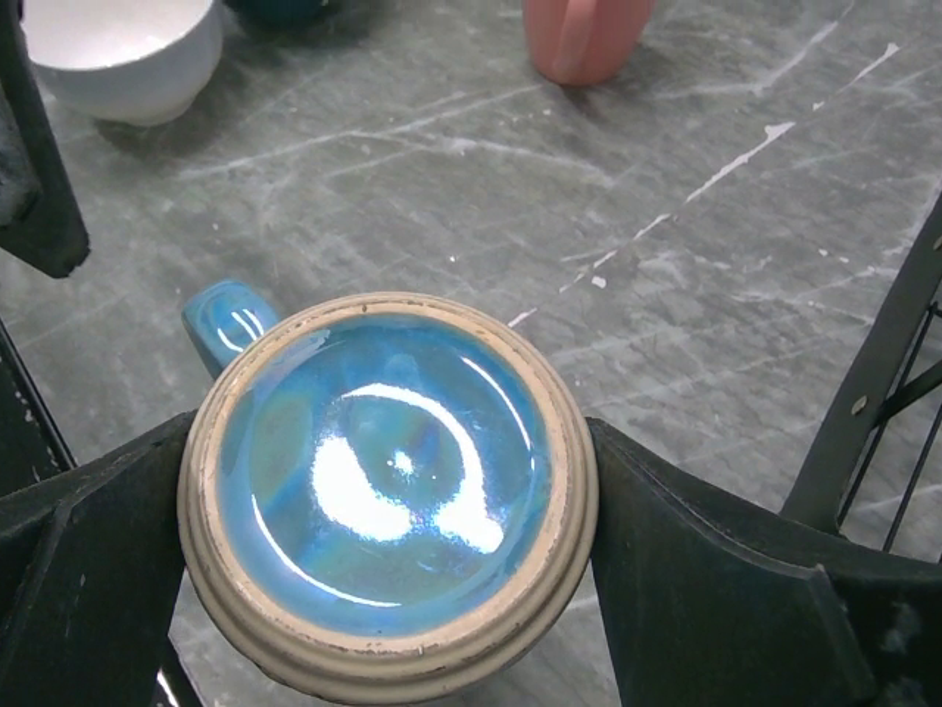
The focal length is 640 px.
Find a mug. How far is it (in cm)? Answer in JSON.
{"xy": [585, 33], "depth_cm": 32.6}
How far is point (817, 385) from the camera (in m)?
0.297
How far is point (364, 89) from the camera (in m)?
0.406
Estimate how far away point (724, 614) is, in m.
0.076
